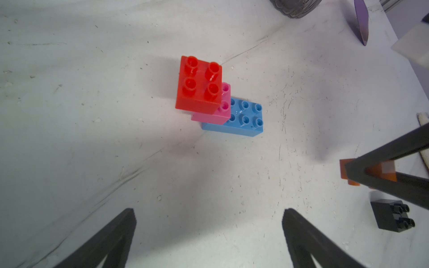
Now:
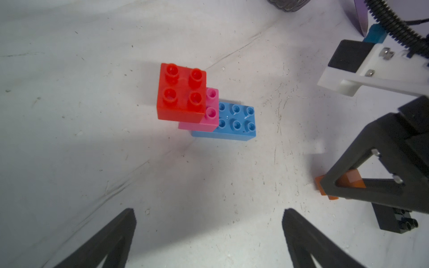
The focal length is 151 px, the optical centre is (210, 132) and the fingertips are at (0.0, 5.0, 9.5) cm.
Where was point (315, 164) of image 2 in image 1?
[317, 163]
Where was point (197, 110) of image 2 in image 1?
[213, 100]
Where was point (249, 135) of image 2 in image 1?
[256, 130]
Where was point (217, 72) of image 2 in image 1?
[226, 70]
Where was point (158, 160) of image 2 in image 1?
[170, 150]
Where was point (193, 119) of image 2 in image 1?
[208, 109]
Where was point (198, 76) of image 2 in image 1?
[215, 69]
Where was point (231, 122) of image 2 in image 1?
[240, 116]
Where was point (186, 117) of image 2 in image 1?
[202, 107]
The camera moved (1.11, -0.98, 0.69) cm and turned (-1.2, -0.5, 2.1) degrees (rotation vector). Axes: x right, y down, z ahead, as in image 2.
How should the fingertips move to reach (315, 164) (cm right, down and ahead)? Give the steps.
Match in image 1: (317, 163)
Lens distortion: small
Corrected for the turn = (317, 163) rotated by (1.2, 0.5, -2.1) degrees = (320, 156)
Disparity in y = 156 − 164 = -8 px, too small to triangulate
Estimated depth ≈ 19.2 cm
Right of the camera ≈ 13.3 cm
Down from the camera ≈ 3.9 cm
From the fingertips = (right, down, depth) − fingertips = (13.3, 3.9, 19.2) − (0.0, 5.0, 9.5) = (13.3, -1.1, 9.7) cm
Between the fingers? no
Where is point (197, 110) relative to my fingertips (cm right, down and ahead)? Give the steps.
Match in image 1: (213, 100)
Lens distortion: small
Corrected for the turn = (213, 100) rotated by (1.2, 0.5, -2.1) degrees = (213, 97)
Disparity in x = 213 − 197 = 16 px
Pixels from centre = 213 − 210 = 3 px
Depth = (focal length × move right − pixels from centre × move ahead) / disparity = (151 × 1.11 − 3 × 0.69) / 16 = (167.61 − 2.07) / 16 = 165.54 / 16 = 10.3 cm
Right of the camera = (x − centre x) × depth / focal length = (197 − 210) × 10.3 / 151 = -0.9 cm
Down from the camera = (y − centre y) × depth / focal length = (110 − 132) × 10.3 / 151 = -1.5 cm
From the fingertips = (right, down, depth) − fingertips = (-0.9, -1.5, 10.3) − (0.0, 5.0, 9.5) = (-0.9, -6.5, 0.8) cm
Between the fingers? no
